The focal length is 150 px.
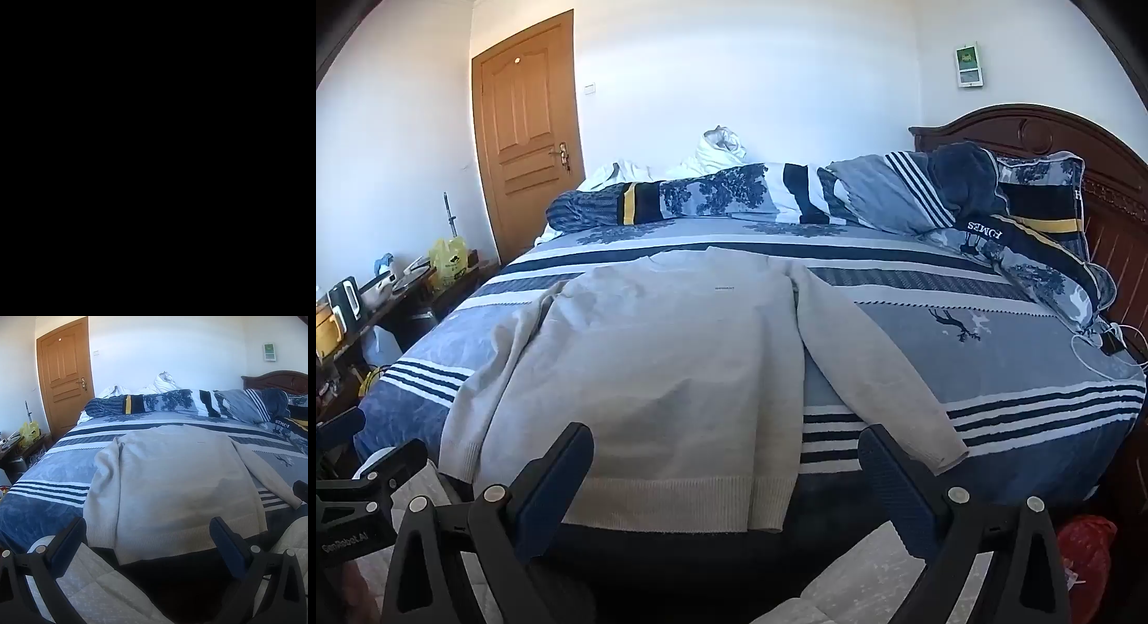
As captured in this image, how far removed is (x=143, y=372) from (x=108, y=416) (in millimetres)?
1096

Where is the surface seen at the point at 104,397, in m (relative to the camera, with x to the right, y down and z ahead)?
(-0.513, -0.775, 1.339)

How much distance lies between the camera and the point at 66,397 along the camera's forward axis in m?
1.805

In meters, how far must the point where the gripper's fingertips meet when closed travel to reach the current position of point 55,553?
0.087

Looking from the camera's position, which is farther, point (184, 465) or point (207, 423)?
point (207, 423)

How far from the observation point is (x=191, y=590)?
189 mm

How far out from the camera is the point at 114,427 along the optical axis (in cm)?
83.2

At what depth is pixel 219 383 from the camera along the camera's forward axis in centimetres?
174.5

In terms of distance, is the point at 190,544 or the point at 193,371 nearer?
the point at 190,544

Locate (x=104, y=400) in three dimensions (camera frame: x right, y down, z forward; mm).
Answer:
(-399, -578, 1062)

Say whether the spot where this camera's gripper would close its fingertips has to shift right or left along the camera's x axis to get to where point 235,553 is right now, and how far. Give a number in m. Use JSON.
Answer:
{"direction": "right", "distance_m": 0.054}

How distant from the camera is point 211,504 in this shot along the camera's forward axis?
0.290m

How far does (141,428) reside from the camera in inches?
30.61

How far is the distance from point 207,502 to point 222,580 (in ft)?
0.559

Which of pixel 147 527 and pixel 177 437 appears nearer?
pixel 147 527

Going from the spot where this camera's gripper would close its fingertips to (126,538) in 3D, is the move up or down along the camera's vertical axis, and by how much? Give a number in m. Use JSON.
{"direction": "down", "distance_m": 0.092}

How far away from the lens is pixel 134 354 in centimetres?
153.2

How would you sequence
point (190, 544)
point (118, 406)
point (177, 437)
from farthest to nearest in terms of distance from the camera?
point (118, 406)
point (177, 437)
point (190, 544)

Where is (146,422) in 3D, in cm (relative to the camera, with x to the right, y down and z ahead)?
(-4.7, -28.8, 85.8)

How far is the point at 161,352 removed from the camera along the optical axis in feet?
5.006

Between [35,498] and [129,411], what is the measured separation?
953 mm

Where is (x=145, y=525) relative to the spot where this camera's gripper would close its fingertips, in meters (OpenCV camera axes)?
(-0.011, 0.069, 0.140)

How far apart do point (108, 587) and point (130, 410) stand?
3.764ft

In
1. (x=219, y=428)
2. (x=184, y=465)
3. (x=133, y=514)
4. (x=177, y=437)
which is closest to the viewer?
(x=133, y=514)

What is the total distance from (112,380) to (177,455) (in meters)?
1.884

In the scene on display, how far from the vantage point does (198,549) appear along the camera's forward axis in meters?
0.241

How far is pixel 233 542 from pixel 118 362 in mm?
2232
